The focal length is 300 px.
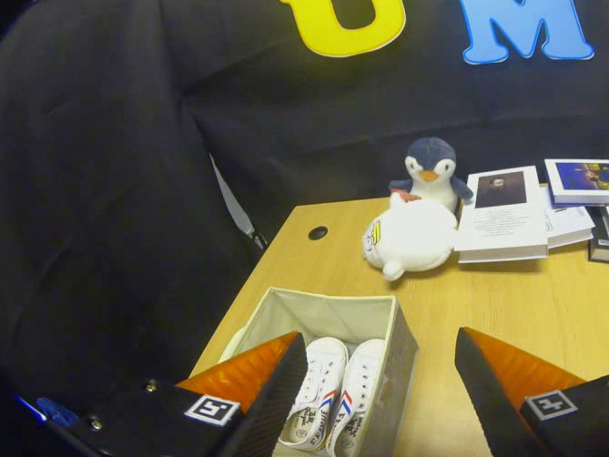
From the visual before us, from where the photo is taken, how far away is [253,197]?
44.28 inches

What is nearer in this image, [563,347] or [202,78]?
[563,347]

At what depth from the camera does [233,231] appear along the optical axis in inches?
45.12

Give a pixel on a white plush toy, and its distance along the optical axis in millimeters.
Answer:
[411, 239], 497 millimeters

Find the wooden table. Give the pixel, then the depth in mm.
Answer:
(607,319), 258 mm

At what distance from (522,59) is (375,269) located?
0.68 meters

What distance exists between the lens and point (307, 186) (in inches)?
39.04

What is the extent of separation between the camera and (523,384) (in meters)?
0.07

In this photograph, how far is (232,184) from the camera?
1.12 meters

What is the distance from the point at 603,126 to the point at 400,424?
2.976ft

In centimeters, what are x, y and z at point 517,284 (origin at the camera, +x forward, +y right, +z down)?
(41.0, 35.8, 11.7)

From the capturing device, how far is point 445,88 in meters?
0.60

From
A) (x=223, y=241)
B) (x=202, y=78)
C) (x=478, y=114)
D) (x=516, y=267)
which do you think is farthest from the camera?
(x=223, y=241)

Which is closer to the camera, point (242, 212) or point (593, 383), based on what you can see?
point (593, 383)

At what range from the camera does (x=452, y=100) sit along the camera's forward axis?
0.62 m

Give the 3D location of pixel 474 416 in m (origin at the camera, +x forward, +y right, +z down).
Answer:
(0.281, 0.207, 0.304)

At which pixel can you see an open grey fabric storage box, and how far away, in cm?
(385, 391), 26.7 cm

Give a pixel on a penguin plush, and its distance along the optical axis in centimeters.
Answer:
(430, 171), 52.2 centimeters

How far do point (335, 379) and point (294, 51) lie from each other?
2.822 ft

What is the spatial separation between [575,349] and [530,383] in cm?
38.2

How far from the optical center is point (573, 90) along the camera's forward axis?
0.43m
